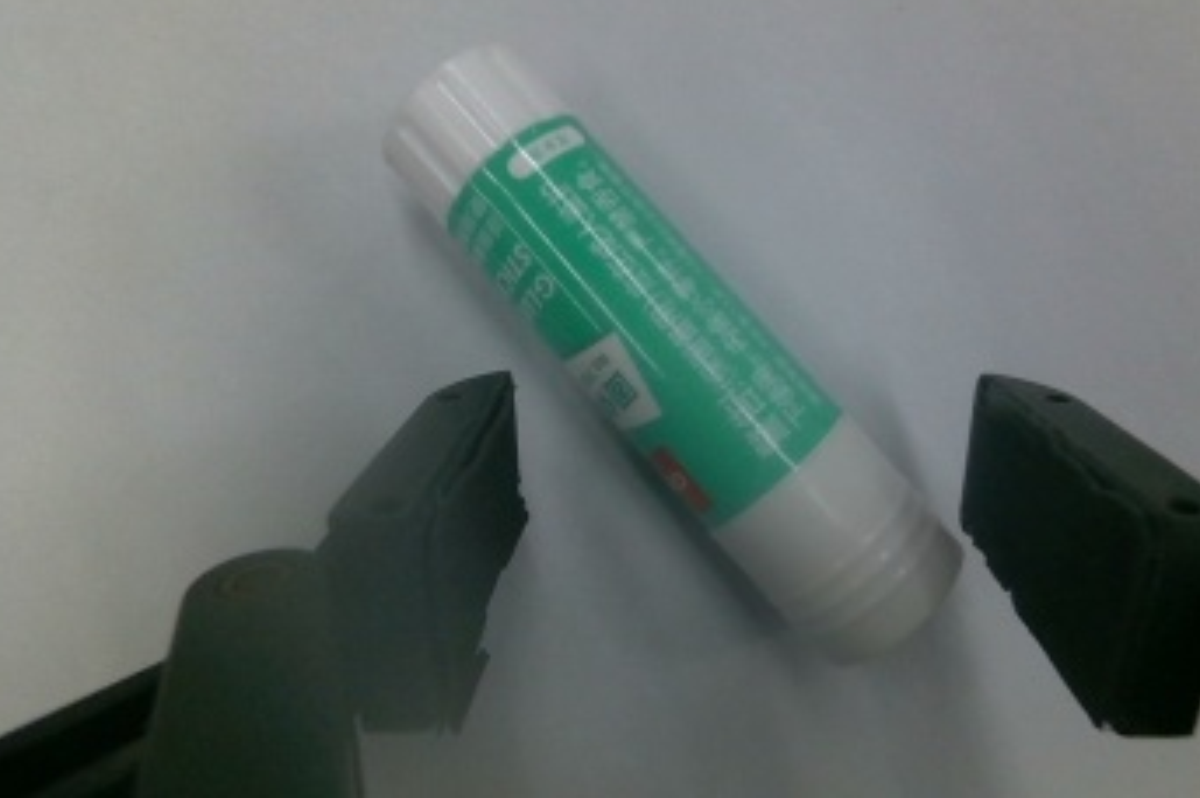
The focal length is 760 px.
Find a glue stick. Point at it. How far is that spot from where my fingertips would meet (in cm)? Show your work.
Where the fingertips would meet: at (734, 421), depth ≈ 11.2 cm
Glue stick: at (669, 362), depth ≈ 9.7 cm
Ahead = object depth - fingertip depth = 9.7 - 11.2 = -1.5 cm
Right of the fingertips ≈ -0.9 cm
Down from the fingertips ≈ -0.8 cm
Total distance = √(ahead² + right² + down²) = √((-1.5)² + (-0.9)² + (-0.8)²) = 1.9 cm
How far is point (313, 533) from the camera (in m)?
0.12
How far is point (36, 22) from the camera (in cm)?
12.2
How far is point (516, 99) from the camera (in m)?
0.10
